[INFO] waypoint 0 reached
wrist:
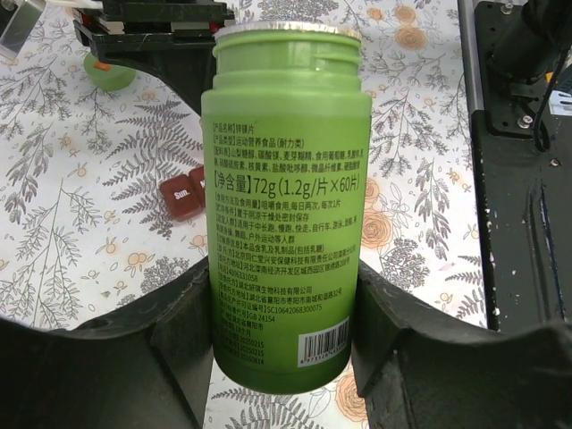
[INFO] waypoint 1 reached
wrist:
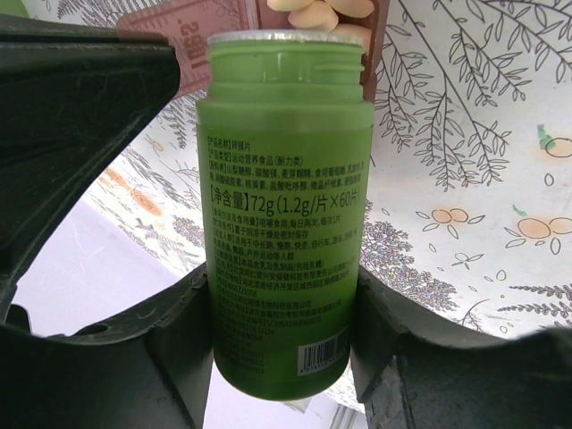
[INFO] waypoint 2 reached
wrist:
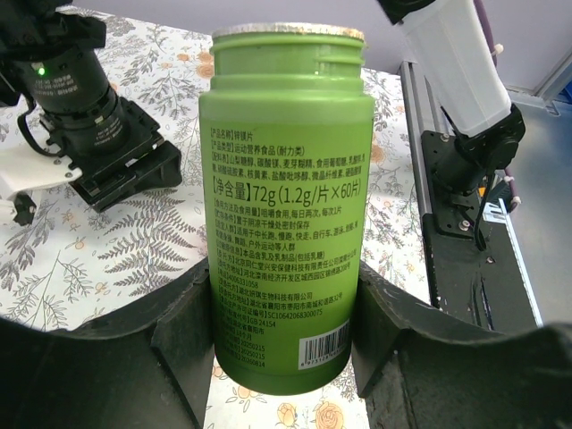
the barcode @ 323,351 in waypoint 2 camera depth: 10 cm
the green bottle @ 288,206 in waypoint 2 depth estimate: 9 cm
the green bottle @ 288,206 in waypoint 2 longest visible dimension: 10 cm
